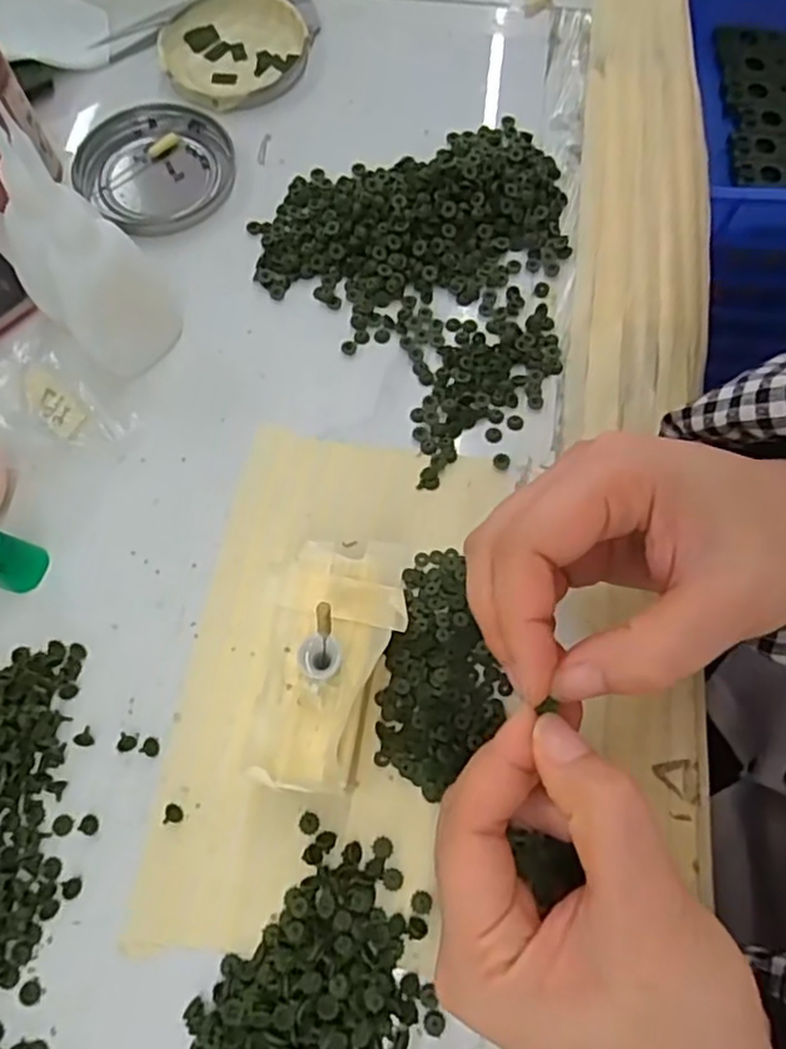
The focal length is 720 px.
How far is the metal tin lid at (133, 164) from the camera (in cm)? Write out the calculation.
Endpoints: (70, 169), (235, 169)
True size: about 8.5 cm
Size in pixels = 235 - 70 = 165 px
Depth = focal length * true size / size in pixels = 720 * 8.5 / 165 = 37.1 cm
